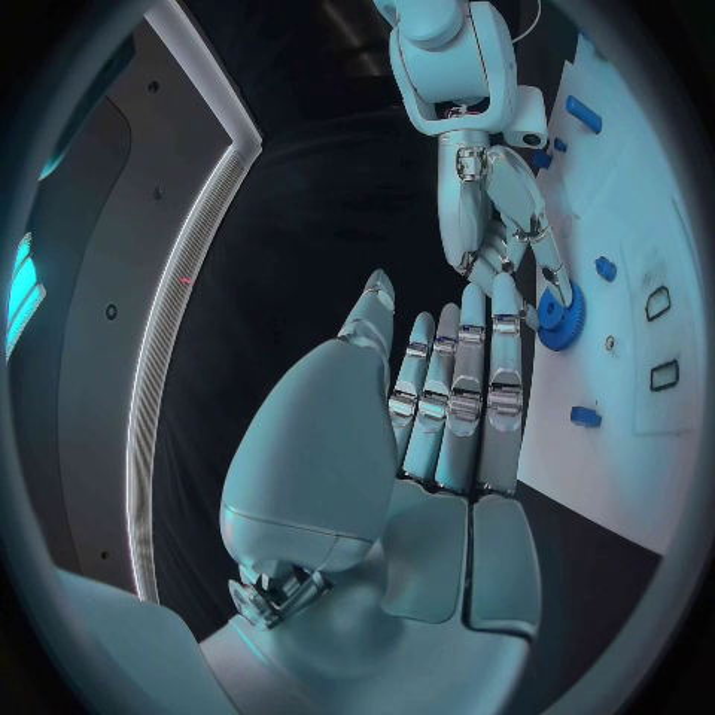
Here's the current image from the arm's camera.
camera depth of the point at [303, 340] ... 26.8 inches
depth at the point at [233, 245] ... 36.5 inches
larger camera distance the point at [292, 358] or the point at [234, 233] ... the point at [234, 233]
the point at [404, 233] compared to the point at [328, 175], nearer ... the point at [404, 233]
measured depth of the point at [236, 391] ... 28.7 inches
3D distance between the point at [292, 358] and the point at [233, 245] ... 29.3 inches
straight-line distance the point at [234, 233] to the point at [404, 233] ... 38.2 inches
